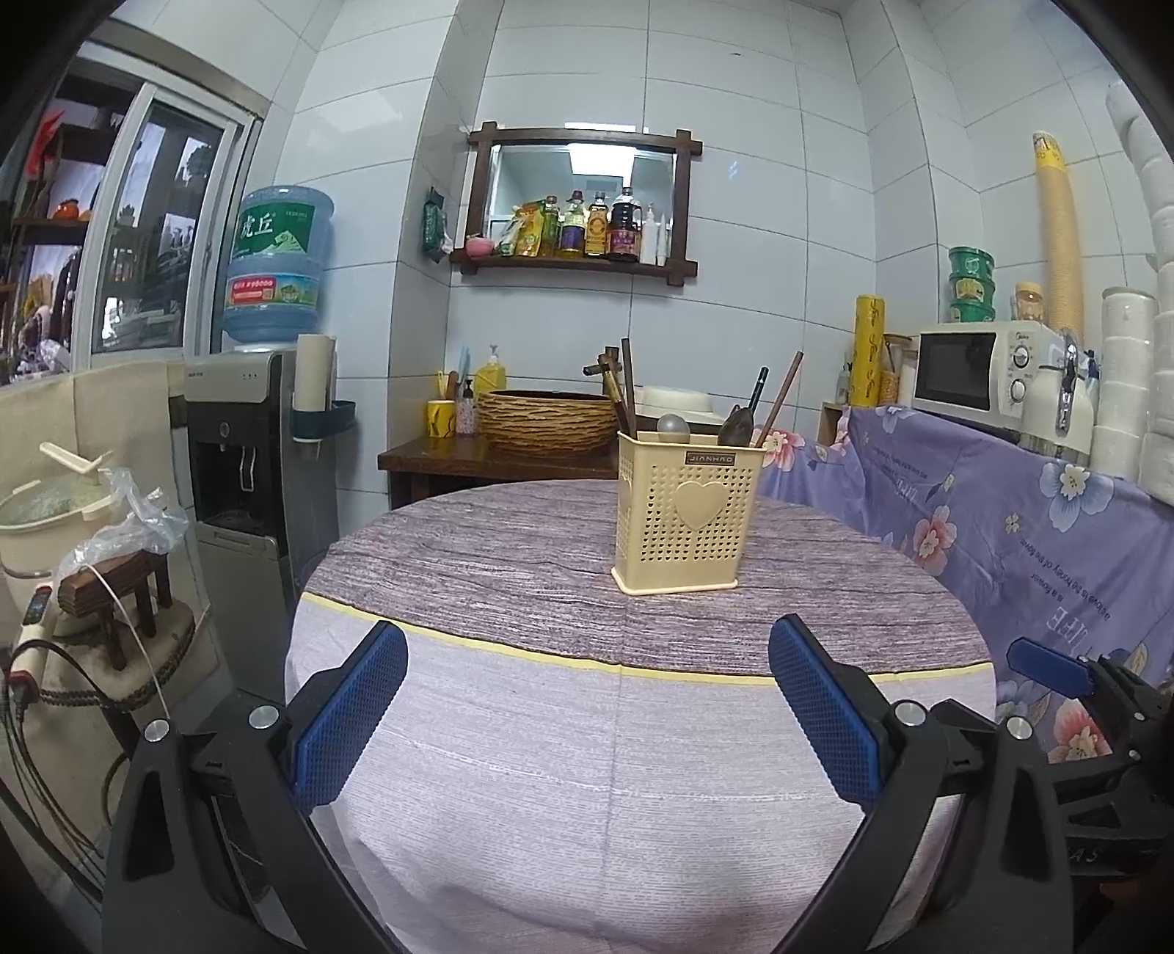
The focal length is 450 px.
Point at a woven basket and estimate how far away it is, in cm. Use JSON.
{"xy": [547, 420], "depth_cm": 100.2}
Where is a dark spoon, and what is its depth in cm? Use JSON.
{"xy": [737, 425], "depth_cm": 44.9}
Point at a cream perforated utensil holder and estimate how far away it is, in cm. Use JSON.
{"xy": [684, 514], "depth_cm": 42.7}
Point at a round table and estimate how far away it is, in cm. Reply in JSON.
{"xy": [513, 770], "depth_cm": 22.0}
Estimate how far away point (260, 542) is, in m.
0.82
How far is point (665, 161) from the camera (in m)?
1.19
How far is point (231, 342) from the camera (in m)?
0.82
